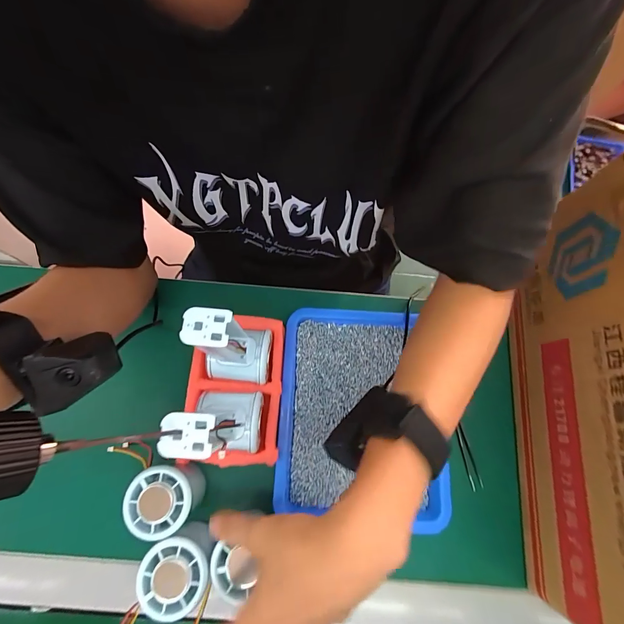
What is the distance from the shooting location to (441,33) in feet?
0.523

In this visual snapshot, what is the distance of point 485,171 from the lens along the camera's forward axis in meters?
0.199

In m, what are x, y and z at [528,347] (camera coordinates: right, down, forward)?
(0.235, 0.038, 0.351)

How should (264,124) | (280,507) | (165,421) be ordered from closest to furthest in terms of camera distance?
(165,421) < (264,124) < (280,507)

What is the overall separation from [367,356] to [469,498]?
0.671 ft

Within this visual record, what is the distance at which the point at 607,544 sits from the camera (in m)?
0.242

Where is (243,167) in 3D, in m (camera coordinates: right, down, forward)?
(-0.062, -0.130, 0.290)

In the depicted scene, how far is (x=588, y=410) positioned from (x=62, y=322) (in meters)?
0.430

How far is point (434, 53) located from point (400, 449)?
22.4cm

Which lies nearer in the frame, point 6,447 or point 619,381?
point 6,447

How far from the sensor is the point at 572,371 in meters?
0.290

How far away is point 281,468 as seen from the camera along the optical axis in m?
0.325

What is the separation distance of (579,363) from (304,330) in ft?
0.851

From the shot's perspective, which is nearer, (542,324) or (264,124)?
(264,124)

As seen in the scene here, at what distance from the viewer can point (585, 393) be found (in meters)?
0.274

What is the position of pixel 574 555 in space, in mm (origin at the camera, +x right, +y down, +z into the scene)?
(220, 203, 270)

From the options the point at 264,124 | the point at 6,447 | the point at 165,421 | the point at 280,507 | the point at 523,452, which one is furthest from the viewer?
the point at 523,452

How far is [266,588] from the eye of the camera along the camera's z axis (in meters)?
0.194

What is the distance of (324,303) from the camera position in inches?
16.82

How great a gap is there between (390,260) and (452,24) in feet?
1.167

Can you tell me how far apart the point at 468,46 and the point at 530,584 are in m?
0.452

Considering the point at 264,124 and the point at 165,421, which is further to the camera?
the point at 264,124

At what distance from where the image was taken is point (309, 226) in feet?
1.083
